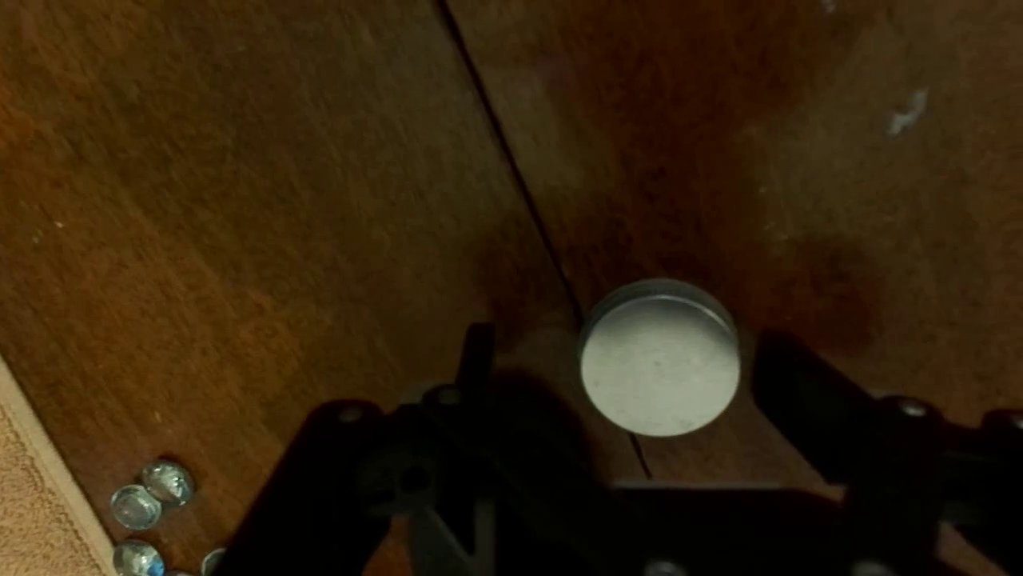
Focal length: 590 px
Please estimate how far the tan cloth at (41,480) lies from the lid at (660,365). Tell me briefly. Looks like 233 millimeters.
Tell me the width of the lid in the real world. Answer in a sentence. It's about 41 millimeters across.
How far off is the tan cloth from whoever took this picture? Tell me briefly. Roughly 222 millimeters.
